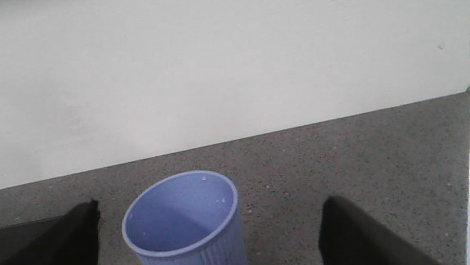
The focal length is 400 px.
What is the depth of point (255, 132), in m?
0.552
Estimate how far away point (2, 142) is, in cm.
57.5
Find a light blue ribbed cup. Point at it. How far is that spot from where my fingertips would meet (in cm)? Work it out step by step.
Where the fingertips would meet: at (214, 227), depth ≈ 11.7 cm
Light blue ribbed cup: at (192, 258), depth ≈ 24.9 cm
Forward = object depth − fingertip depth = 24.9 − 11.7 = 13.2 cm
Right of the fingertips ≈ -1.2 cm
Down from the fingertips ≈ 5.4 cm
Total distance = √(forward² + right² + down²) = √(13.2² + (-1.2)² + 5.4²) = 14.3 cm
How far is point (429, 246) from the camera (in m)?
0.338
